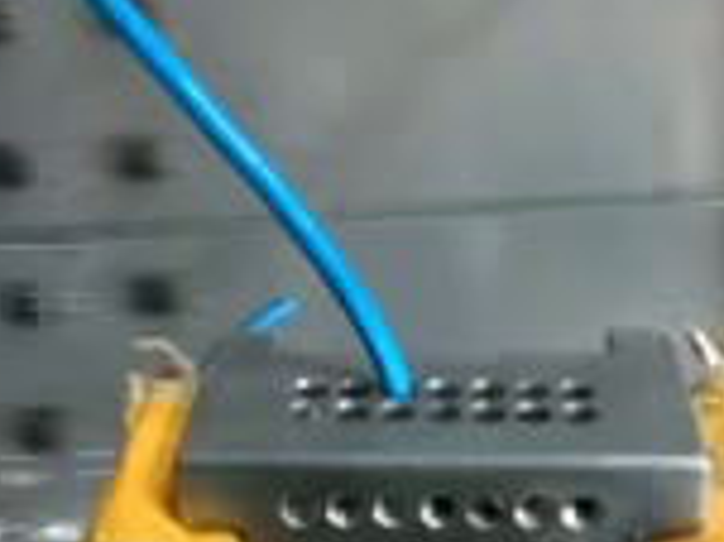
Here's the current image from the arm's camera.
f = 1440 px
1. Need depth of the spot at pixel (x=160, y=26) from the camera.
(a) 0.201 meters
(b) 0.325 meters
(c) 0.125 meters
(b) 0.325 meters
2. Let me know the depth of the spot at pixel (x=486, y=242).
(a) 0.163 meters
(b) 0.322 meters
(b) 0.322 meters
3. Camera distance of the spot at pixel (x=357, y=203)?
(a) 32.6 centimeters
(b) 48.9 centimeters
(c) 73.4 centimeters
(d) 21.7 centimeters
(a) 32.6 centimeters
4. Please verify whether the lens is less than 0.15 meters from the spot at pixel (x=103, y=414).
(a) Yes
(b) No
(b) No
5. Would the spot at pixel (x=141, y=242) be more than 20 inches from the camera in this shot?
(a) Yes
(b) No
(b) No
